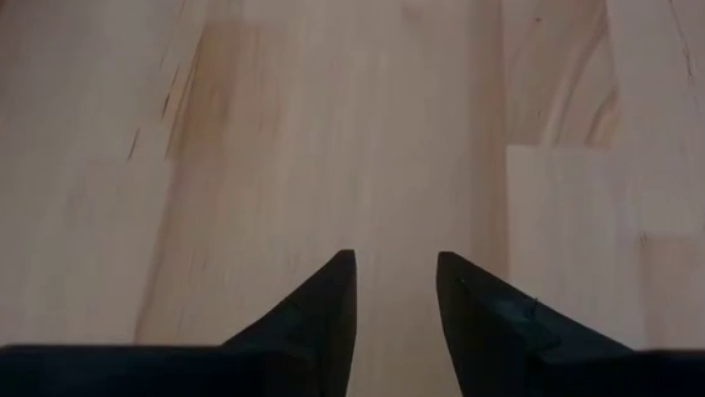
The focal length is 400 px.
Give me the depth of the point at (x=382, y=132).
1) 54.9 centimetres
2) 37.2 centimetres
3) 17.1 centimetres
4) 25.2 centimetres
3
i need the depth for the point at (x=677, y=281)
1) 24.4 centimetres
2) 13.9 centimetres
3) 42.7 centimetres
2
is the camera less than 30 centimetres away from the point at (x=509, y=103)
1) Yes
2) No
1
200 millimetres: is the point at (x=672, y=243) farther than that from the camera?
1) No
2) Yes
1
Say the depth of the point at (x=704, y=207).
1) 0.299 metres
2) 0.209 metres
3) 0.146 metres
3
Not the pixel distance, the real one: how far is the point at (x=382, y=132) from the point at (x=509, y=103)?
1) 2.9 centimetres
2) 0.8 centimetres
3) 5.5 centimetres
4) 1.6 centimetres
3
